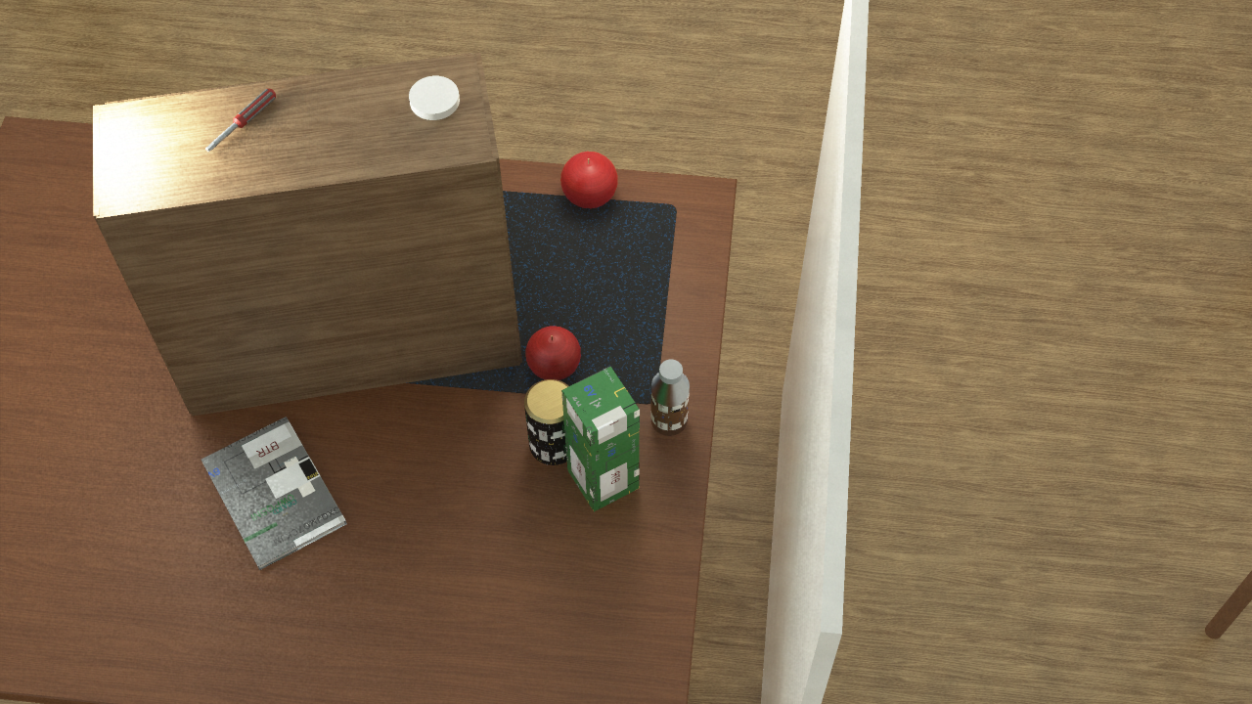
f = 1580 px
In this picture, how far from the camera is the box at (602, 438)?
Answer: Approx. 6.3ft.
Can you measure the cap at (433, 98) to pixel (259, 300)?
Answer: Approx. 1.1ft.
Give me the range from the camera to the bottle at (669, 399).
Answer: Approx. 6.7ft.
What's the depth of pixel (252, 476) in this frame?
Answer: Approx. 6.8ft.
